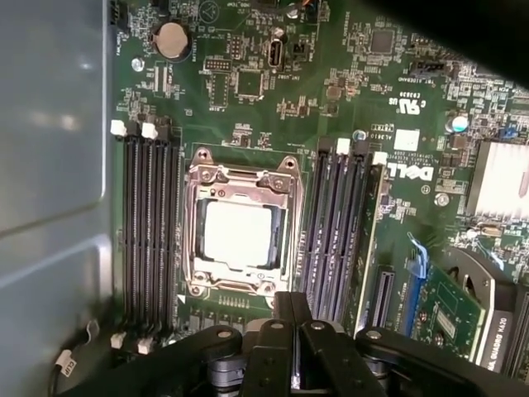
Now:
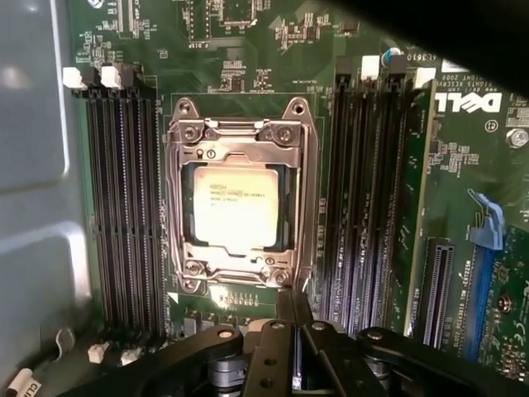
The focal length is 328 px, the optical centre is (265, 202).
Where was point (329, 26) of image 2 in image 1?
[316, 107]
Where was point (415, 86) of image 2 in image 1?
[373, 162]
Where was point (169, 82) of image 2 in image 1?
[192, 134]
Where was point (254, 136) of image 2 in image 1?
[255, 182]
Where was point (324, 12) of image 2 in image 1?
[313, 97]
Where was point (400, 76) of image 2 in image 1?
[363, 154]
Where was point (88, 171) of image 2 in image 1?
[118, 196]
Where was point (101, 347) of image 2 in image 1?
[121, 336]
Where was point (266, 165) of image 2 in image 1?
[263, 205]
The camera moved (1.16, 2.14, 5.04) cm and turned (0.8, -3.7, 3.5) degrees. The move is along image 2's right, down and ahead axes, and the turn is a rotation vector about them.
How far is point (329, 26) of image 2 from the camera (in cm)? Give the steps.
Same point in image 1: (316, 107)
Lens distortion: small
Corrected for the turn = (316, 107) rotated by (-0.8, 3.7, -3.5) degrees = (332, 107)
Disparity in y = 107 - 26 = 81 px
Pixels from centre = 107 - 202 = -95 px
Depth = (focal length * move down - pixels from centre * move ahead) / disparity = (328 * 2.14 - (-95) * 5.04) / 81 = (701.92 - (-478.8)) / 81 = 1180.72 / 81 = 14.6 cm
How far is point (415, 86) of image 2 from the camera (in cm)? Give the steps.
Same point in image 1: (373, 162)
Lens distortion: small
Corrected for the turn = (373, 162) rotated by (-0.8, 3.7, -3.5) degrees = (394, 158)
Disparity in y = 158 - 86 = 72 px
Pixels from centre = 158 - 202 = -44 px
Depth = (focal length * move down - pixels from centre * move ahead) / disparity = (328 * 2.14 - (-44) * 5.04) / 72 = (701.92 - (-221.76)) / 72 = 923.68 / 72 = 12.8 cm
